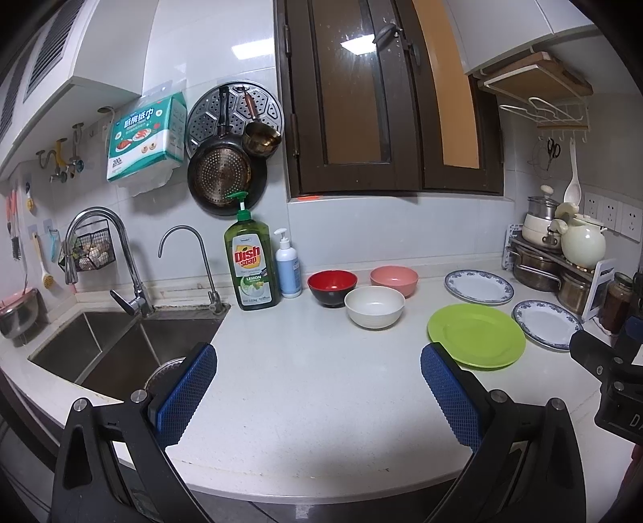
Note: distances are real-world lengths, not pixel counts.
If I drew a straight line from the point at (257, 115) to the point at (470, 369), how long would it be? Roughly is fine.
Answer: 734 millimeters
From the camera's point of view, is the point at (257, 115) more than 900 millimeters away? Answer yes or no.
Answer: no
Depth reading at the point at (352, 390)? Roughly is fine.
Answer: 349 millimeters
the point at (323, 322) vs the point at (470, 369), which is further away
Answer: the point at (323, 322)
